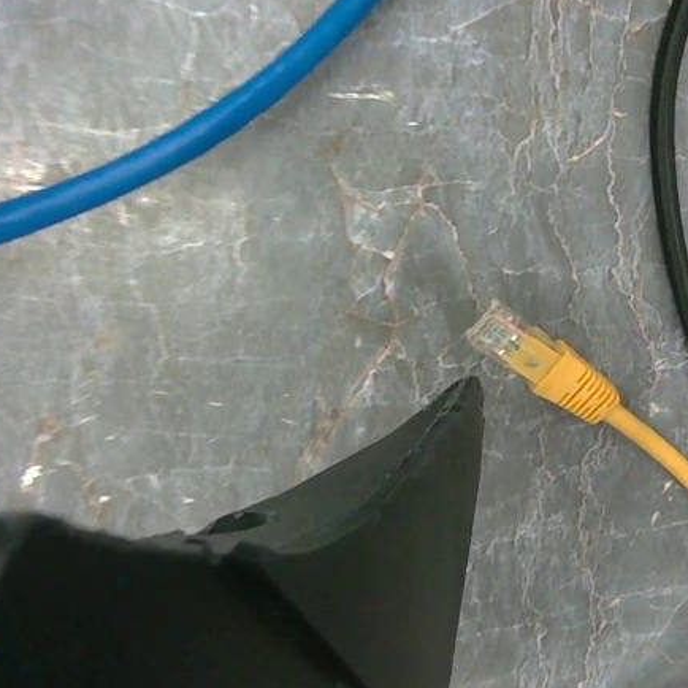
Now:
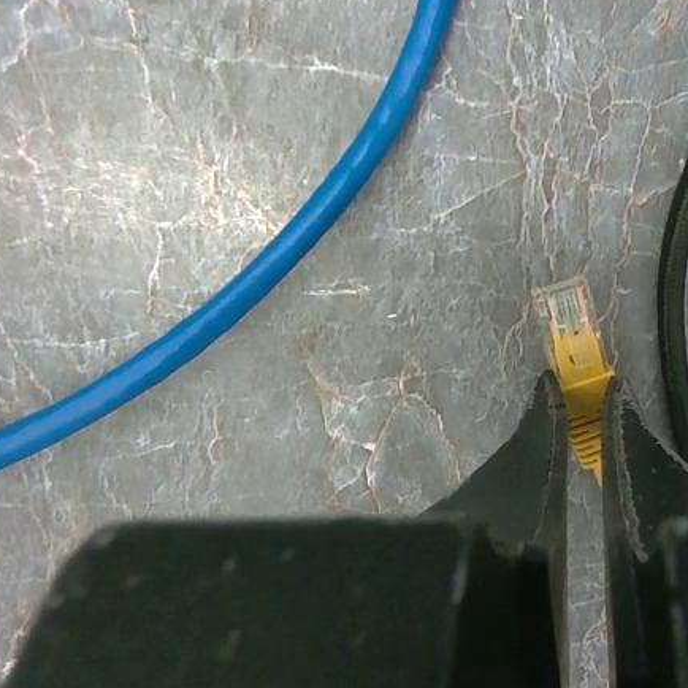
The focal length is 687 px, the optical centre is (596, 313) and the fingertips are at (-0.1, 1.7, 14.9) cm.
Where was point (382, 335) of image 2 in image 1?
[403, 142]
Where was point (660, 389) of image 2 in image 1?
[652, 212]
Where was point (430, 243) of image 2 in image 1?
[448, 53]
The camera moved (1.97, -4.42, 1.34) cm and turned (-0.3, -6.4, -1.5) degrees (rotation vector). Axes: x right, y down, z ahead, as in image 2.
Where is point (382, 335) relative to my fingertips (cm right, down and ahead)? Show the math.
Same point in image 1: (403, 142)
Lens distortion: small
Without the rotation = (403, 142) rotated by (0.3, 6.4, 1.5) degrees = (488, 138)
Parallax in y = 138 - 335 = -197 px
Pixels from centre = 138 - 313 = -175 px
Depth = (focal length · move down - pixels from centre · move ahead) / parallax = (687 · (-4.42) - (-175) · 1.34) / (-197) = (-3036.54 - (-234.5)) / (-197) = -2802.04 / (-197) = 14.2 cm
Right of the camera = (x - centre x) · depth / focal length = (382 - 596) · 14.2 / 687 = -4.4 cm
Down from the camera = (y - centre y) · depth / focal length = (335 - 313) · 14.2 / 687 = 0.5 cm
From the fingertips = (right, down, depth) - fingertips = (-4.4, 0.5, 14.2) - (-0.1, 1.7, 14.9) = (-4.3, -1.2, -0.7) cm
Between the fingers? maybe
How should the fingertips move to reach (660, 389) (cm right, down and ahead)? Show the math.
Same point in image 1: (652, 212)
Lens distortion: small
Without the rotation = (652, 212) rotated by (0.3, 6.4, 1.5) degrees = (733, 209)
Parallax in y = 209 - 389 = -180 px
Pixels from centre = 209 - 313 = -104 px
Depth = (focal length · move down - pixels from centre · move ahead) / parallax = (687 · (-4.42) - (-104) · 1.34) / (-180) = (-3036.54 - (-139.36)) / (-180) = -2897.18 / (-180) = 16.1 cm
Right of the camera = (x - centre x) · depth / focal length = (660 - 596) · 16.1 / 687 = 1.5 cm
Down from the camera = (y - centre y) · depth / focal length = (389 - 313) · 16.1 / 687 = 1.8 cm
From the fingertips = (right, down, depth) - fingertips = (1.5, 1.8, 16.1) - (-0.1, 1.7, 14.9) = (1.6, 0.1, 1.2) cm
Between the fingers? maybe
